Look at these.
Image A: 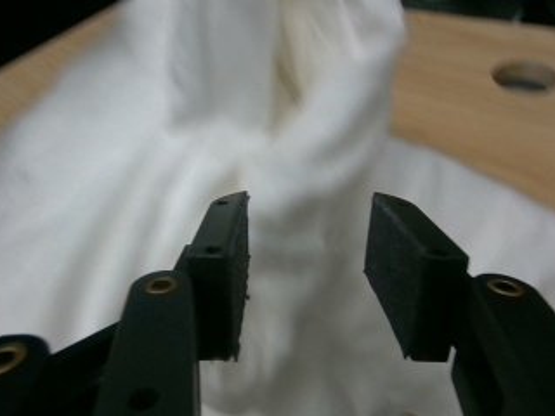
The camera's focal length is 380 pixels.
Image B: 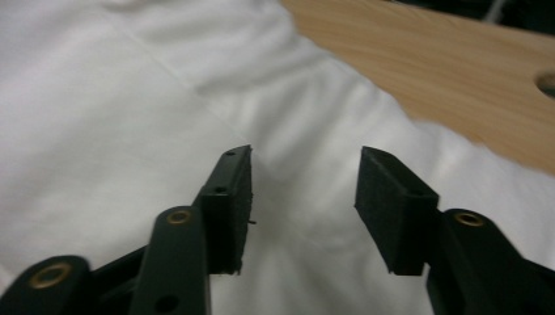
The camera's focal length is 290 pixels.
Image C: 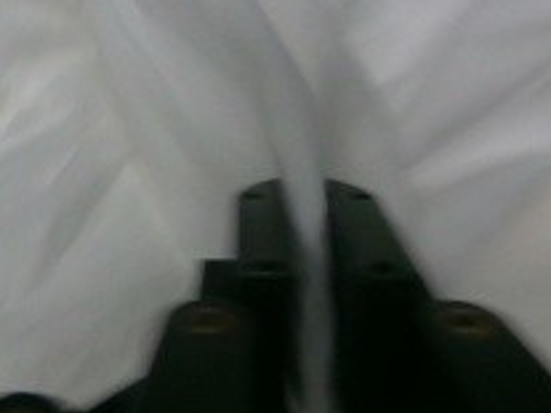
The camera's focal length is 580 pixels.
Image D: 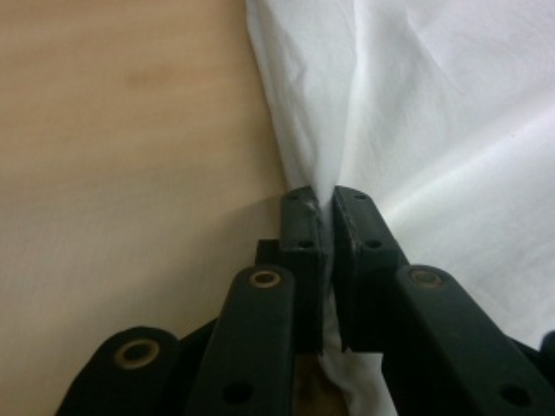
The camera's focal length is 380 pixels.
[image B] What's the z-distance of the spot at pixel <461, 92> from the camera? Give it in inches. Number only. 9.8
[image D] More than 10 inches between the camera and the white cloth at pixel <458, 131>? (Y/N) N.
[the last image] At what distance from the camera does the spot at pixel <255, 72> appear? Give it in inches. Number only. 5.0
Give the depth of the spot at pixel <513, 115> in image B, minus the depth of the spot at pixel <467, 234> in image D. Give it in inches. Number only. 4.3
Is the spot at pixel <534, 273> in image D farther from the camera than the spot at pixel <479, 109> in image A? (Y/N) N.
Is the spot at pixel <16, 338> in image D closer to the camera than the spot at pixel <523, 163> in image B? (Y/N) Y.
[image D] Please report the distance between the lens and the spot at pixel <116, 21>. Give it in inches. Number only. 5.3
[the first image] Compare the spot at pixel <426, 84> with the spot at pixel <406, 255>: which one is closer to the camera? spot at pixel <406, 255>
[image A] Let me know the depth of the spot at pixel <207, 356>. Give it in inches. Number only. 3.1
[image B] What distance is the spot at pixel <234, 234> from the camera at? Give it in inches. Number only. 3.0
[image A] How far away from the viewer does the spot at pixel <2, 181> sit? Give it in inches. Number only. 12.1
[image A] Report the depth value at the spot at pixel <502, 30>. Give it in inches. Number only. 14.2
